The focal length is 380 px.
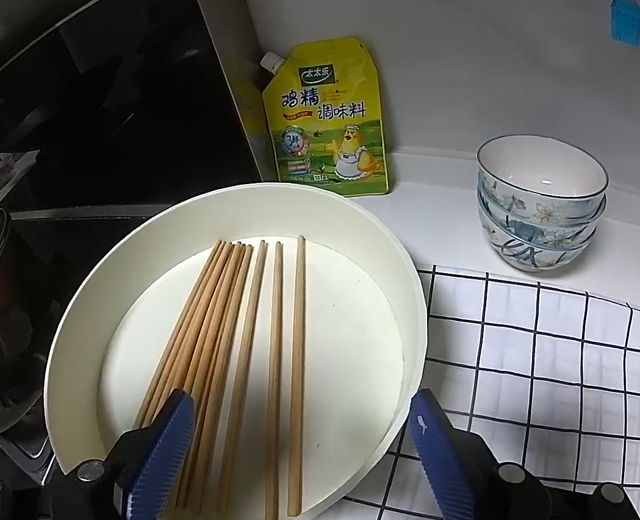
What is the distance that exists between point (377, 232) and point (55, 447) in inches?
10.90

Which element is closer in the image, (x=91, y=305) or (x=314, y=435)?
(x=314, y=435)

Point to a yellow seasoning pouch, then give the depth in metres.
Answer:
(330,119), 0.381 metres

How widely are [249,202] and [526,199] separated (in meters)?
0.233

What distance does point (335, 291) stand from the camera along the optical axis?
30.4 centimetres

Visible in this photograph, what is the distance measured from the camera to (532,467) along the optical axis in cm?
20.4

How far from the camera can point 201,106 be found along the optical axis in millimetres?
337

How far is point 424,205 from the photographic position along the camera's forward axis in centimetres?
39.7

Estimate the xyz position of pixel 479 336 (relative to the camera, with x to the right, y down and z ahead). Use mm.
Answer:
(128, 58, 277)

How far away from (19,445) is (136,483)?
1.198 ft

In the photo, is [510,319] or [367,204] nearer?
[510,319]

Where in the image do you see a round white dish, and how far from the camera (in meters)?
(80, 320), 0.280 meters

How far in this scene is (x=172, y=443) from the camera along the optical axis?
0.087 metres

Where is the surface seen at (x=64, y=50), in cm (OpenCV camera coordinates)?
(-28.2, -25.4, 30.6)

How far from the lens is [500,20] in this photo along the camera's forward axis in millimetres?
262

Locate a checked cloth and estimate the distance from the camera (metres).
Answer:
(575, 412), 0.221 metres

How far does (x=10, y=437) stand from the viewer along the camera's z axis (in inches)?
10.59

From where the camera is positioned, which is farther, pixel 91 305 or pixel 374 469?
pixel 91 305

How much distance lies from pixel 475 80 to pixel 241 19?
9.26 inches

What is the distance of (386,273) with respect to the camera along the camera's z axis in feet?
0.908
